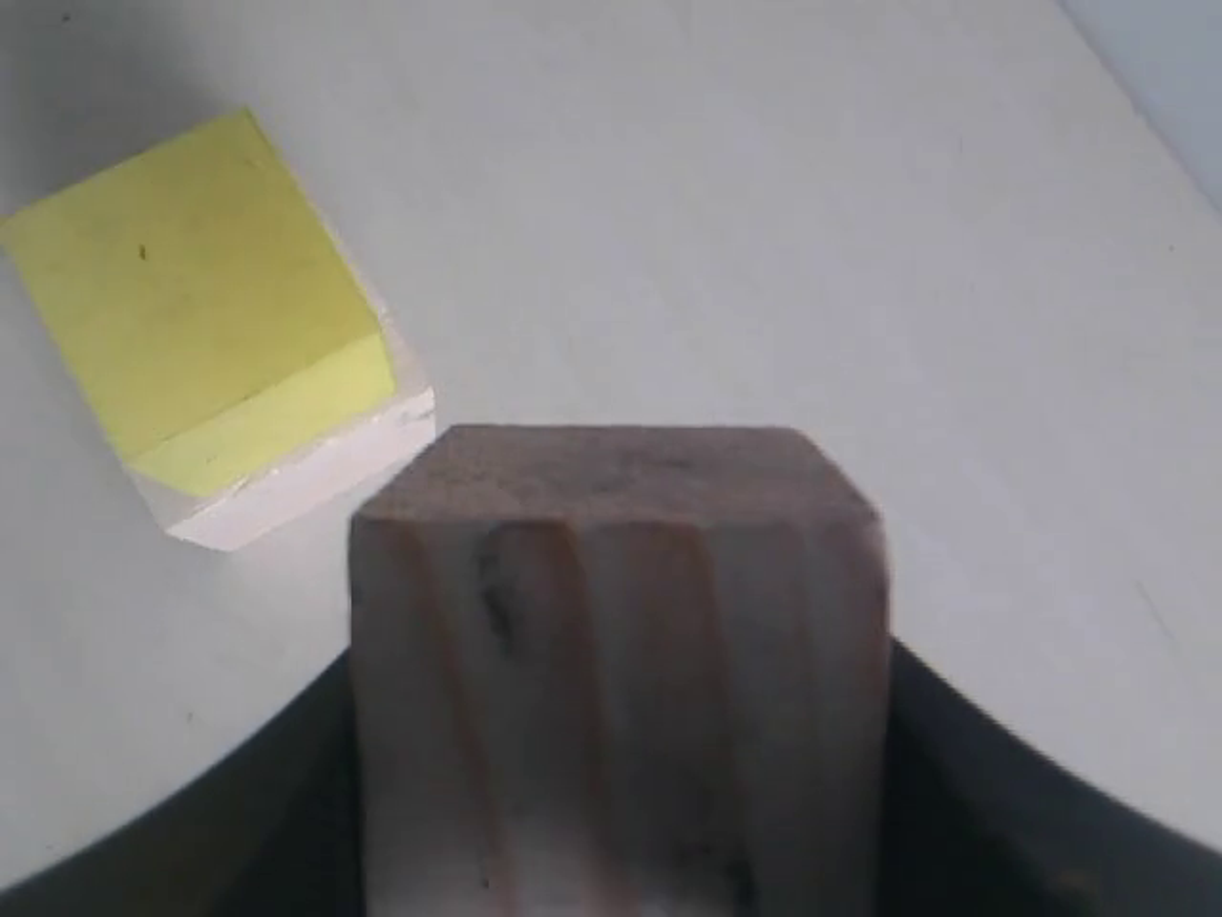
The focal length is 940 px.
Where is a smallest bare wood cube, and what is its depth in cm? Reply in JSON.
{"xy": [621, 640], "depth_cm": 8.0}
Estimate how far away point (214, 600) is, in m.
0.325
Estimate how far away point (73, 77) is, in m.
0.356
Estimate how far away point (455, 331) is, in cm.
35.9
